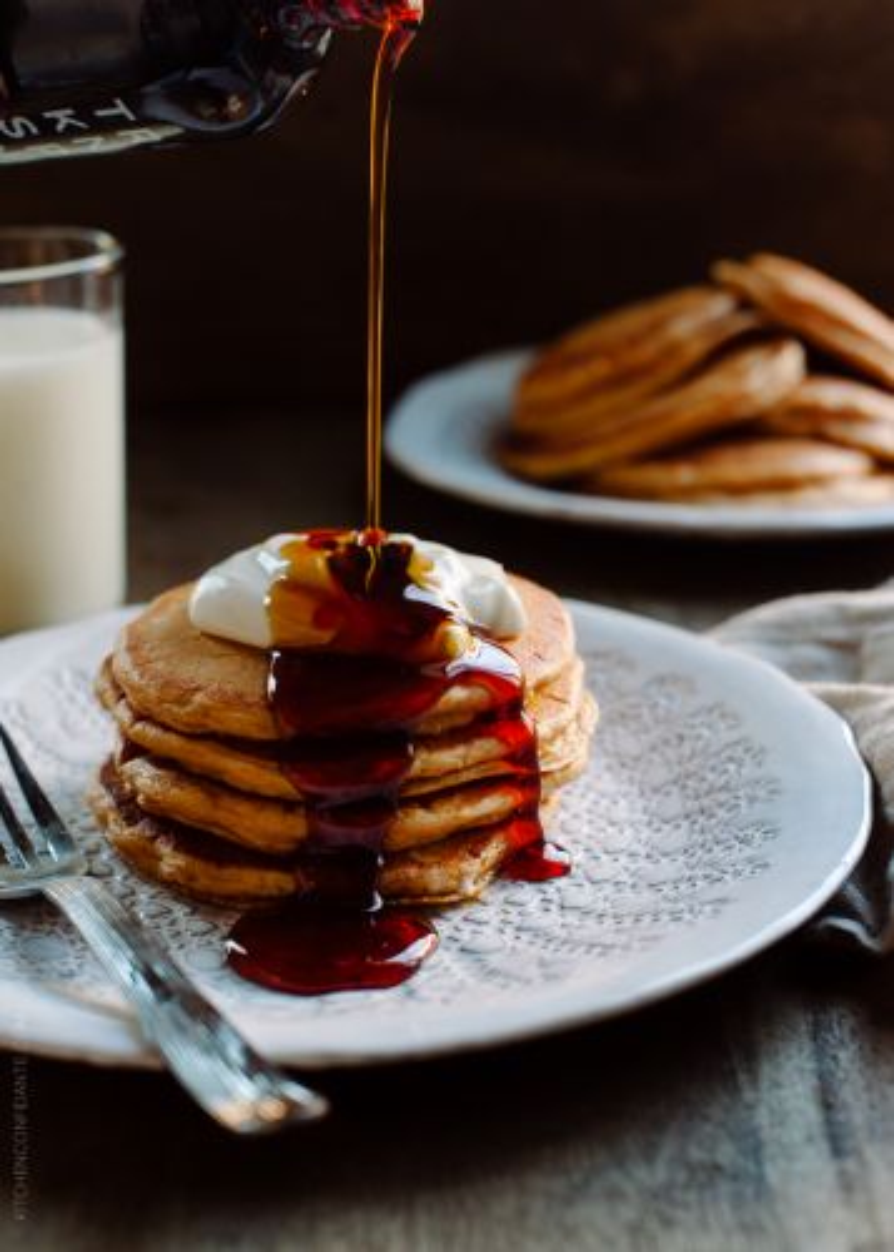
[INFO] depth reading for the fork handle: 58.8 cm
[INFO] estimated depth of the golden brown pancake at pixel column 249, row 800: 66.7 cm
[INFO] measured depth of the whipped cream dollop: 68.1 cm
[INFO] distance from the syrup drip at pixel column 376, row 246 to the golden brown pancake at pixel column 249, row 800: 13.2 cm
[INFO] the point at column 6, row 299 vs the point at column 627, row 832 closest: The point at column 627, row 832
